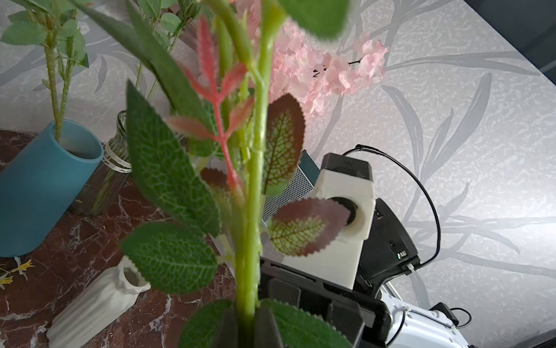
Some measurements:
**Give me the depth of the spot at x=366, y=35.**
~30.6 in.

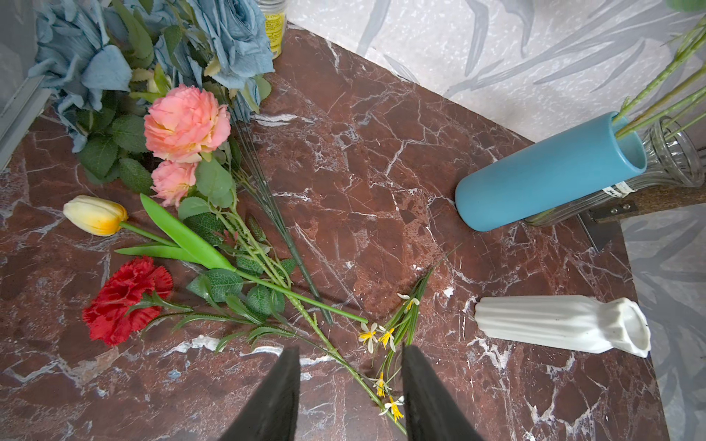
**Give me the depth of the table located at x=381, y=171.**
~16.2 in.

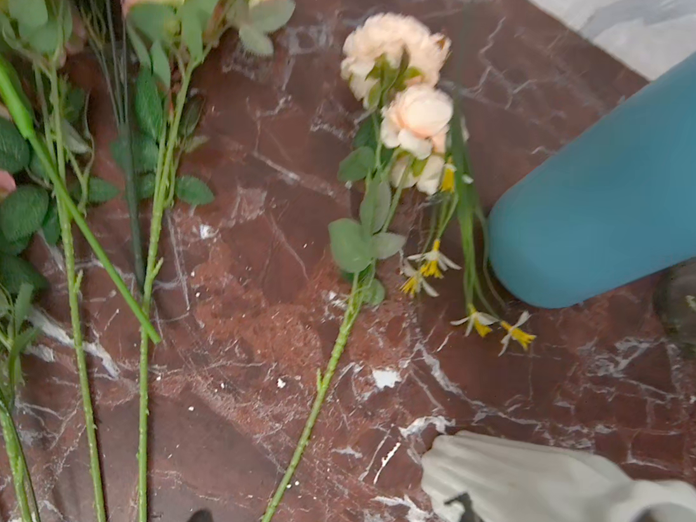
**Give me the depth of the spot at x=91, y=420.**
~11.0 in.

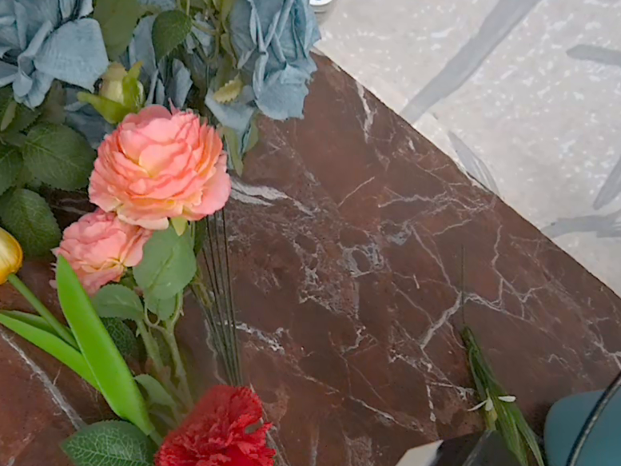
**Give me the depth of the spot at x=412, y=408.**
~17.2 in.

